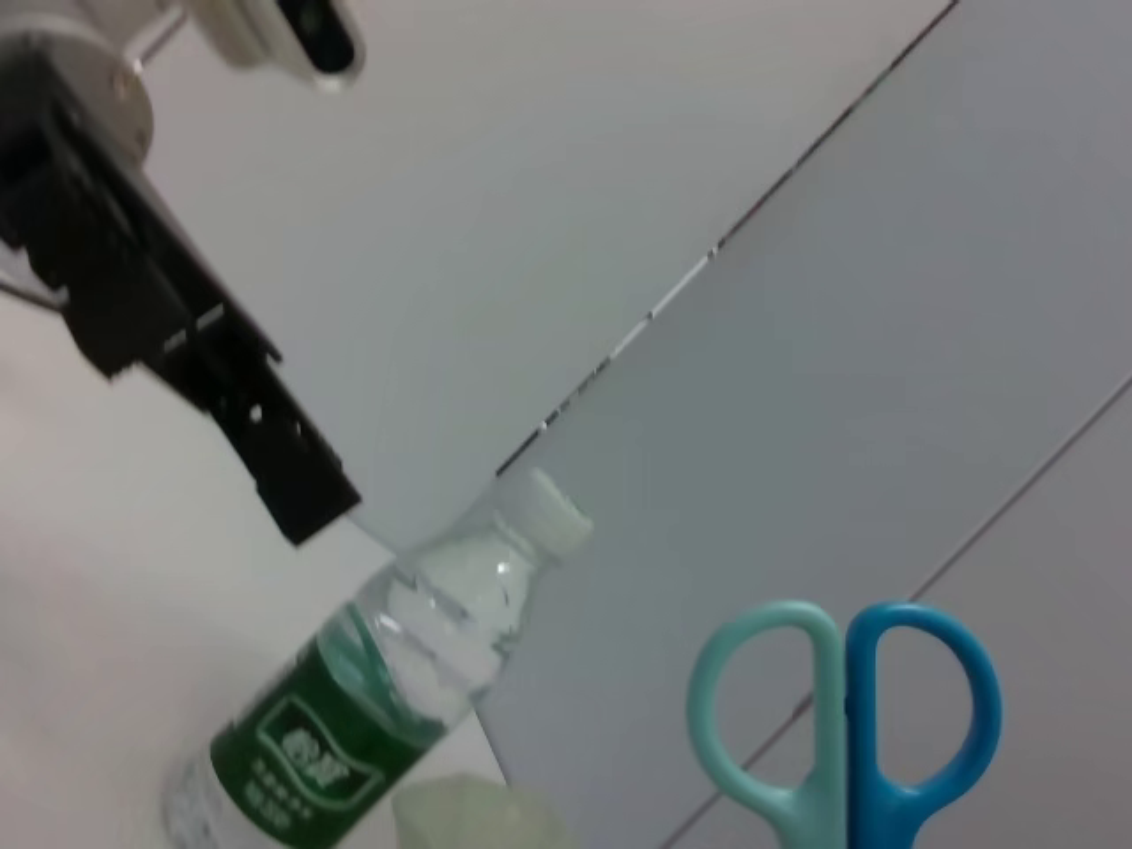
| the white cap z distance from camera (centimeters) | 36.7 |
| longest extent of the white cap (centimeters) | 3.4 |
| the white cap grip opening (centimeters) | 2.0 |
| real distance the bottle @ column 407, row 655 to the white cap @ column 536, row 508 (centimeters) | 6.5 |
